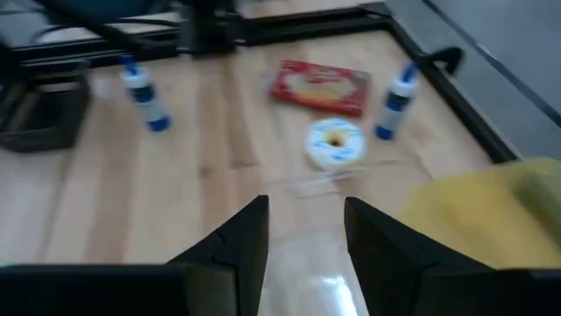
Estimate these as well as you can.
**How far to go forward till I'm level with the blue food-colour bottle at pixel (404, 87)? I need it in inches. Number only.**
11

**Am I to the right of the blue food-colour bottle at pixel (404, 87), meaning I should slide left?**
No.

